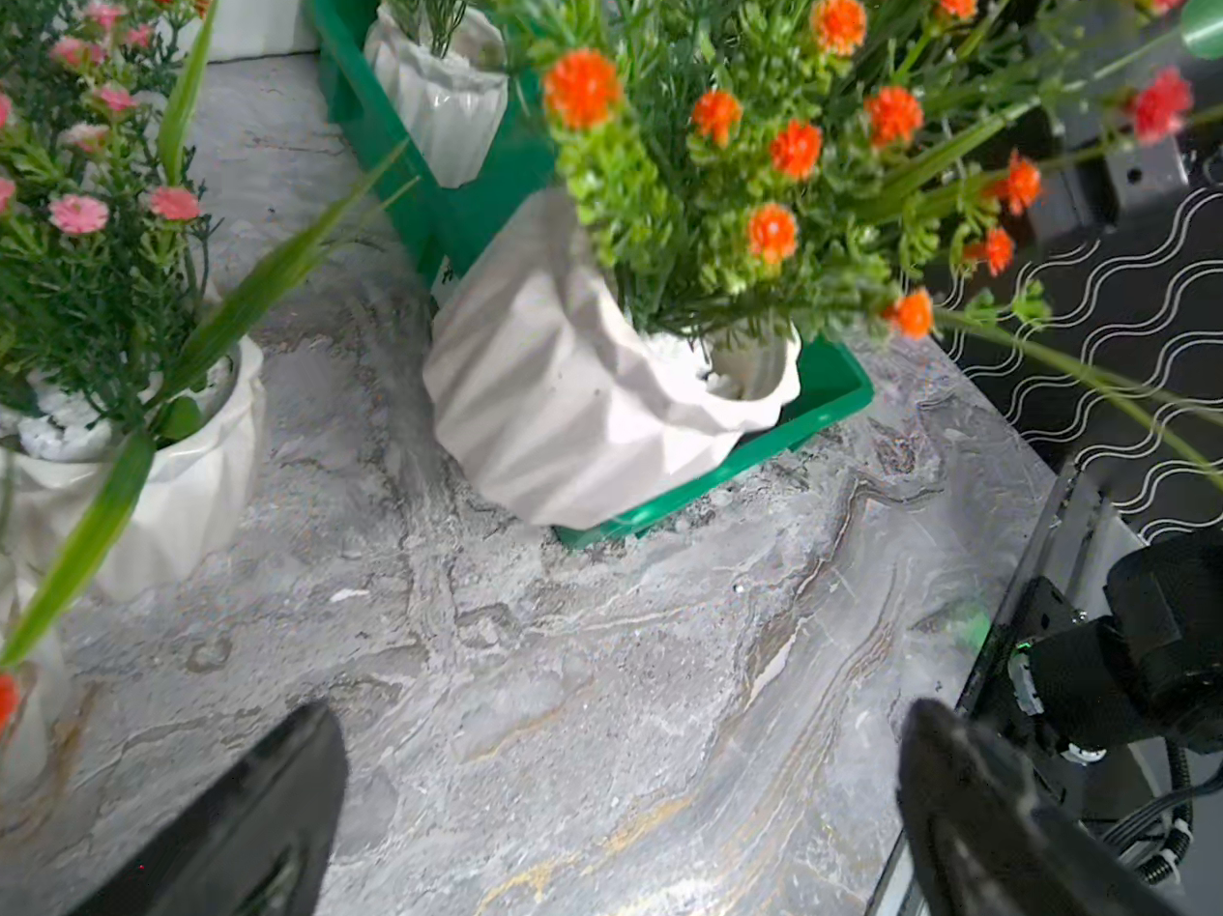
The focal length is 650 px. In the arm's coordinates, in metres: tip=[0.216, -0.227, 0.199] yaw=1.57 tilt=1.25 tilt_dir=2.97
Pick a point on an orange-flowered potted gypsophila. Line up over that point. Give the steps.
Orange-flowered potted gypsophila: at (566, 404)
Going straight down, the gripper lands at: (367, 897)
Error right in the image ~ -0.001 m
Error up in the image ~ 0.085 m
Image right, in the arm's axes = (cos(yaw), sin(yaw)) = (cos(1.57), sin(1.57)) = (0.001, 1.000)
Image up, in the arm's axes = (-sin(yaw), cos(yaw)) = (-1.000, 0.001)
Move = error right * image right + error up * image up = -0.001 * (0.001, 1.000) + 0.085 * (-1.000, 0.001) = (-0.085, -0.001) m
Goal = tip + move = (0.216, -0.227) + (-0.085, -0.001) = (0.131, -0.228) m
Distance to move = sqrt((-0.085)**2 + (-0.001)**2) = 0.085 m
Already lined up (within 0.02 m)? 0.085 >= 0.02, so no
